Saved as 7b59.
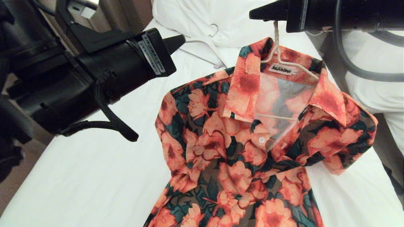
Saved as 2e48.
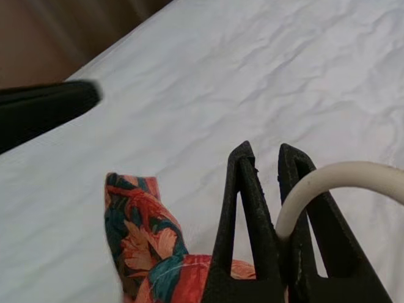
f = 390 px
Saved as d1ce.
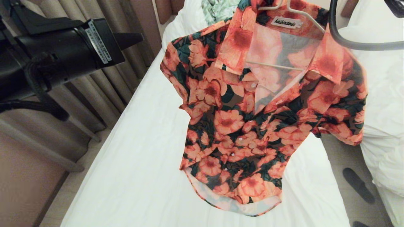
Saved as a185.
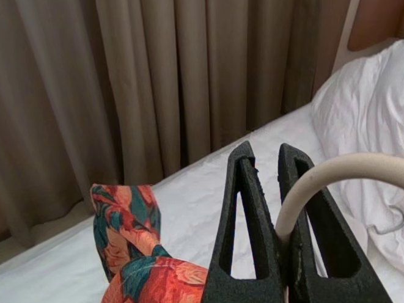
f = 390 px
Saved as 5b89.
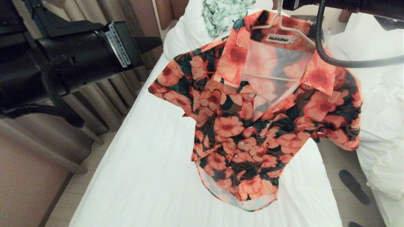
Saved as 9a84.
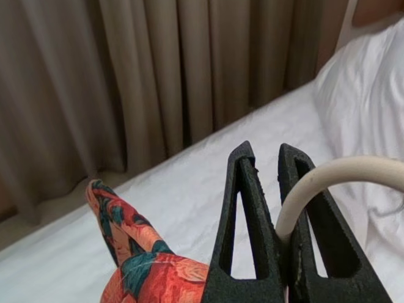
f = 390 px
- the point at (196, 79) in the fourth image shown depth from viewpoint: 69.5 inches
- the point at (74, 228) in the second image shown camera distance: 23.7 inches
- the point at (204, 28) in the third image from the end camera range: 67.5 inches
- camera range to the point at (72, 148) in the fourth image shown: 69.3 inches
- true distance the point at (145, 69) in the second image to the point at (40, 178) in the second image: 10.5 inches
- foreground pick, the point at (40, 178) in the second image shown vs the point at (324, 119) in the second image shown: The point at (324, 119) in the second image shown
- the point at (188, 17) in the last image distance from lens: 65.4 inches
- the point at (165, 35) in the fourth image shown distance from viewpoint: 64.5 inches
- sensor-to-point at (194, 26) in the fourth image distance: 65.3 inches
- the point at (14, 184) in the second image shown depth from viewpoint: 27.2 inches
